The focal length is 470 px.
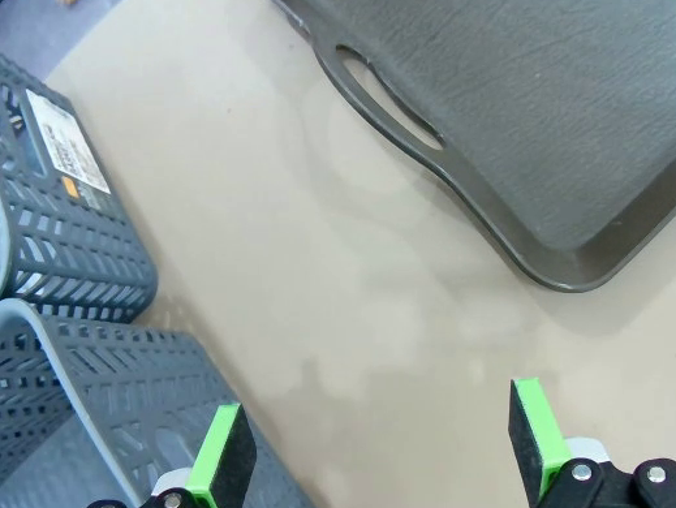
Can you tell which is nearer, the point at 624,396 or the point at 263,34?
the point at 624,396

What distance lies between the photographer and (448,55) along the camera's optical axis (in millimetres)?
253

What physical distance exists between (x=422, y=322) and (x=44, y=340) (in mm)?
178

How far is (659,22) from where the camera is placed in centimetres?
22.4

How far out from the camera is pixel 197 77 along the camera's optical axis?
293mm

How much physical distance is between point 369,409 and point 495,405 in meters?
0.067

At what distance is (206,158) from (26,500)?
30.3 cm

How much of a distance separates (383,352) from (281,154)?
12.6cm

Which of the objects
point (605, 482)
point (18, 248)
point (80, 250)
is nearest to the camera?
point (605, 482)

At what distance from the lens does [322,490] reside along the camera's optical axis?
0.242 meters

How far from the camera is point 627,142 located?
0.735ft

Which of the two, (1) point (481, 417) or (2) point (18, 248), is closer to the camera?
(2) point (18, 248)

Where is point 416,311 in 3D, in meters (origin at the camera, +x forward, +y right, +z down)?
(0.243, 0.041, 0.030)

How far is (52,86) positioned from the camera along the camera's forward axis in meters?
0.329

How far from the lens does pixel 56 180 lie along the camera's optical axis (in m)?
0.223

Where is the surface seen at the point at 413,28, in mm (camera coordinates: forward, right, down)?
(260, 45, -136)

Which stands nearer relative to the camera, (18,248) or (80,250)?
(18,248)

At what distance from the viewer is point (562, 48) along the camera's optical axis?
23.8cm

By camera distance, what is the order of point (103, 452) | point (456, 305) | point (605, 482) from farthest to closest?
point (456, 305) > point (103, 452) > point (605, 482)

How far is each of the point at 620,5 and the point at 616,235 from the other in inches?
6.06

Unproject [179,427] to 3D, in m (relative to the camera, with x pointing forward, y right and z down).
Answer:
(0.187, -0.069, 0.075)

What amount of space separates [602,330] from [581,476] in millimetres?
160

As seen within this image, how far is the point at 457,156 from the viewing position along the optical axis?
0.789 ft
